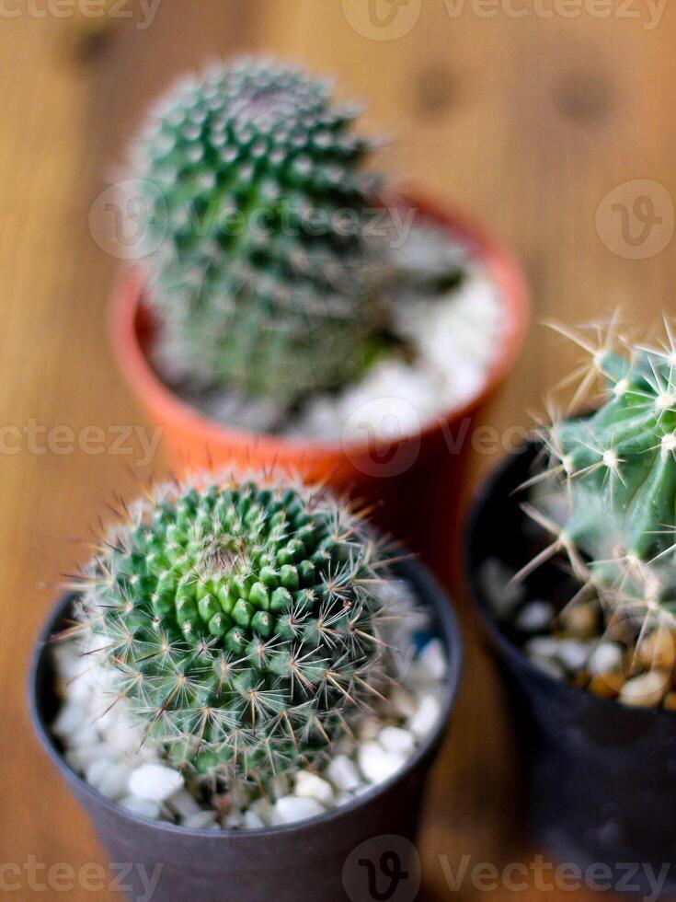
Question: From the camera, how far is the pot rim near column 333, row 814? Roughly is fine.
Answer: 19 cm.

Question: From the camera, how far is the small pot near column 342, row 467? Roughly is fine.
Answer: 24 cm.

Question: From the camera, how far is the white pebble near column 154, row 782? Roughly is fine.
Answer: 20 cm.

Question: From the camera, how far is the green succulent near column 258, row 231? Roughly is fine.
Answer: 24 cm.

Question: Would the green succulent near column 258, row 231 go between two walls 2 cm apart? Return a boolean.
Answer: False

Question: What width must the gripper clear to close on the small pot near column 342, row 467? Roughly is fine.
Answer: 5 cm.

